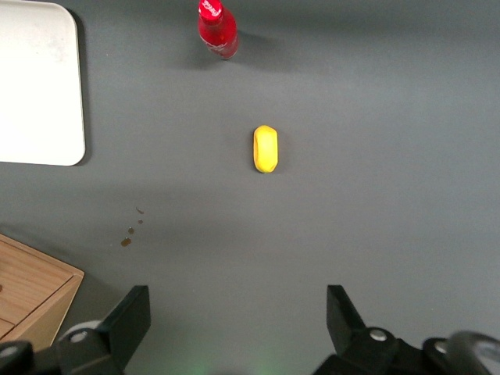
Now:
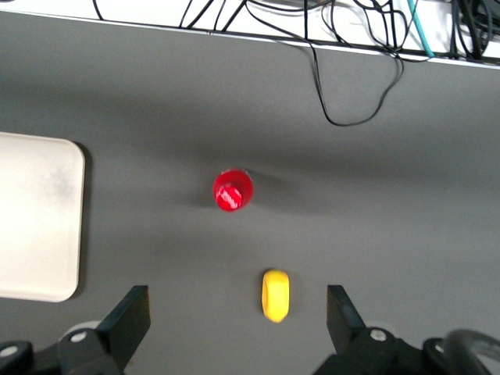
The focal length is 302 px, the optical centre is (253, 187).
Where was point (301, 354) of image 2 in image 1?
[291, 207]
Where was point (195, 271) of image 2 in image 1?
[190, 133]
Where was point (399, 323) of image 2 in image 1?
[380, 175]
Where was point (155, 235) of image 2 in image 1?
[151, 100]
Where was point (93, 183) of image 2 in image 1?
[87, 50]
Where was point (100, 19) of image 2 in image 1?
out of view
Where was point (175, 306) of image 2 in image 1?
[175, 167]
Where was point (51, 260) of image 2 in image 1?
[58, 129]
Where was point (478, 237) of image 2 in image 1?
[456, 89]
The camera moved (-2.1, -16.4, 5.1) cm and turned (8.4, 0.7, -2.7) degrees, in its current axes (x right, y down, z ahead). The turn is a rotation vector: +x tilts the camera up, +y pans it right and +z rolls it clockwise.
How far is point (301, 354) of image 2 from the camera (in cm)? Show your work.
Same point in image 1: (291, 207)
Lens distortion: small
Without the rotation = (291, 207) rotated by (-8.4, -0.7, 2.7) degrees = (286, 254)
Parallax in y = 254 - 354 = -100 px
Pixels from centre = 254 - 187 = 67 px
Depth = (focal length * move down - pixels from centre * move ahead) / parallax = (302 * (-16.4) - 67 * 5.1) / (-100) = (-4952.8 - 341.7) / (-100) = -5294.5 / (-100) = 52.9 cm
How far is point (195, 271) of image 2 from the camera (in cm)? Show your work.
Same point in image 1: (190, 133)
Lens distortion: small
Without the rotation = (190, 133) rotated by (-8.4, -0.7, 2.7) degrees = (189, 175)
Parallax in y = 175 - 271 = -96 px
Pixels from centre = 175 - 187 = -12 px
Depth = (focal length * move down - pixels from centre * move ahead) / parallax = (302 * (-16.4) - (-12) * 5.1) / (-96) = (-4952.8 - (-61.2)) / (-96) = -4891.6 / (-96) = 51.0 cm
